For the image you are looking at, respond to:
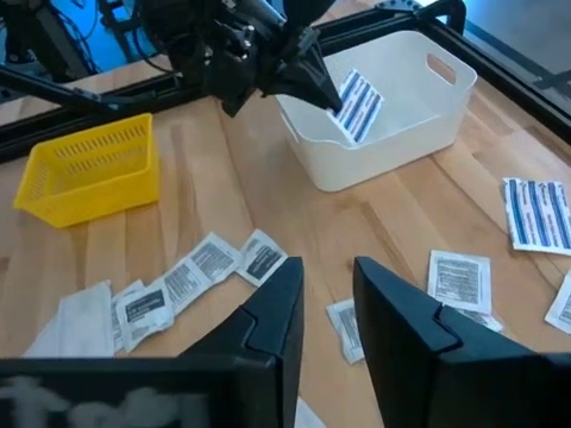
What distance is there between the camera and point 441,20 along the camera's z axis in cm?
59.8

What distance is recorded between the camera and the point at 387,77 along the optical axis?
0.489m

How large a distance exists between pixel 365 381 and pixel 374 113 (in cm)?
27.6

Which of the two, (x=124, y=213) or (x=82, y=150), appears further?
(x=82, y=150)

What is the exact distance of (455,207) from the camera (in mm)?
382

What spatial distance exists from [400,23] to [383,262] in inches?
17.17

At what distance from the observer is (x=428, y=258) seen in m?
0.352

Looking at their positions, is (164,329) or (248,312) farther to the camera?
(164,329)

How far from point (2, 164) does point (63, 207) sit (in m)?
0.235

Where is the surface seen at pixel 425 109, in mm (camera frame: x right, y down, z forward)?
(173, -129, 474)

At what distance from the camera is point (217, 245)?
40.5 cm

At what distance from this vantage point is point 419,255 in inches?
13.99

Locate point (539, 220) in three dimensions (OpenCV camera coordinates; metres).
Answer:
(0.238, 0.006, 0.352)

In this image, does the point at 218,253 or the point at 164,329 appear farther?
the point at 218,253

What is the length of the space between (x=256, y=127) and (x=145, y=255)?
221 millimetres

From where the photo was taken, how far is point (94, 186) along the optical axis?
416mm

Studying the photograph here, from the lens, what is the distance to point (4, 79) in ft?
1.643
